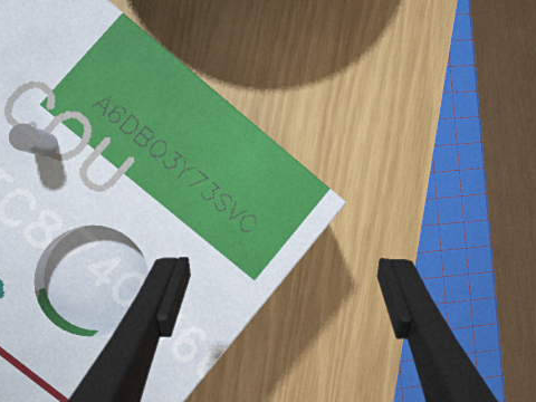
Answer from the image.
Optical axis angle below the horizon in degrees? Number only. 86
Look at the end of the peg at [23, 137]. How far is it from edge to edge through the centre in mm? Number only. 7
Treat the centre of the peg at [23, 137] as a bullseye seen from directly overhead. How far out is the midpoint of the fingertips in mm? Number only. 66
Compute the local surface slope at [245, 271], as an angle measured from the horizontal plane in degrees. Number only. 0
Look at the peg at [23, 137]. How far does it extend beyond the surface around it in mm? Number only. 11
